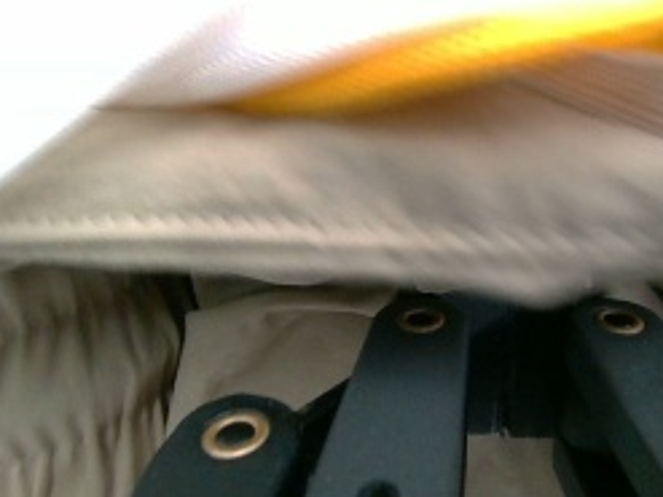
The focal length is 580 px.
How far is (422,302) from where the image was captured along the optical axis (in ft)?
0.27

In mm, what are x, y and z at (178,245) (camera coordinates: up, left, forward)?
(0, 20, 84)

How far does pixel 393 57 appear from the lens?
73 millimetres

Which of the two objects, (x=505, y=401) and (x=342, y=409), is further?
(x=505, y=401)

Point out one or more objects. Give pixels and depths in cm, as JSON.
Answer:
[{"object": "garment", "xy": [393, 213], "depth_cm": 8.1}]

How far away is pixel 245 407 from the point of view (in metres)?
0.07

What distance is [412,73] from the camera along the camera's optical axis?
74mm

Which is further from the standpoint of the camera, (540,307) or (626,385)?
(540,307)

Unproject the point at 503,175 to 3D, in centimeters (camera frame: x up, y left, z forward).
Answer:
(1.0, -2.4, 7.8)

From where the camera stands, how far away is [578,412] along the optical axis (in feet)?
0.26

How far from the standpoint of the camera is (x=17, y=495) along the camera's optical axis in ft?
0.36

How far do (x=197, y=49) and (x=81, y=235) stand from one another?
3.1cm

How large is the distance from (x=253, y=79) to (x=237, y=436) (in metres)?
0.04

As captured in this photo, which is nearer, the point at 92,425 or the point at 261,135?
the point at 261,135

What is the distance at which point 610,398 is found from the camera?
0.06 metres

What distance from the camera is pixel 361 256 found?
82mm

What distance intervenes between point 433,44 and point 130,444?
0.09 metres
